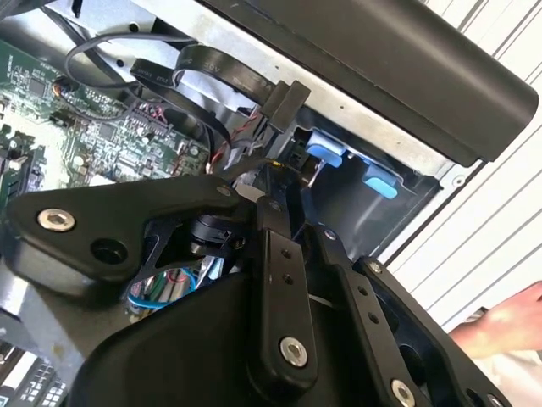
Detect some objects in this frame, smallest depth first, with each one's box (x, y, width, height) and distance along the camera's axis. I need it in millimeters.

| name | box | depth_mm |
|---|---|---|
| black flat cable | [173, 45, 102, 61] | 95 |
| black flat cable | [130, 59, 101, 86] | 138 |
| green circuit board | [0, 42, 208, 167] | 289 |

